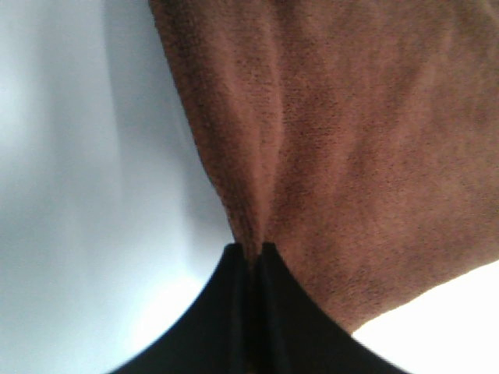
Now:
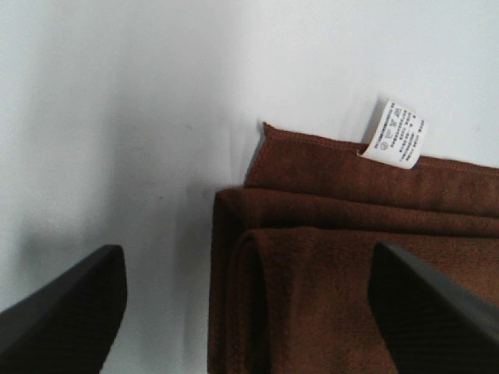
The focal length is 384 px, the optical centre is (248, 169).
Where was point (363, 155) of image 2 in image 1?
out of view
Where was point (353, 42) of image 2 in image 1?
out of view
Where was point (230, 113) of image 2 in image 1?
out of view
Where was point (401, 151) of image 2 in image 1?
out of view
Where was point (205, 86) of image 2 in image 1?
out of view
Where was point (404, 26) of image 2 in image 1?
out of view
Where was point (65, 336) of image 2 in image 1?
on the gripper
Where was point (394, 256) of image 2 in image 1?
on the gripper
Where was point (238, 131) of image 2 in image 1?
out of view
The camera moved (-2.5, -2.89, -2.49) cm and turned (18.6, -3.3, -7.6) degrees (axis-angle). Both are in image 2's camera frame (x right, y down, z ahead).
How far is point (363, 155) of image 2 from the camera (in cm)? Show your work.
Match in image 1: out of view, so can't triangulate
Depth by eye: about 18.8 cm
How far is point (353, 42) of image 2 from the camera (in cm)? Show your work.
Match in image 1: out of view, so can't triangulate
Depth by eye: about 19.1 cm
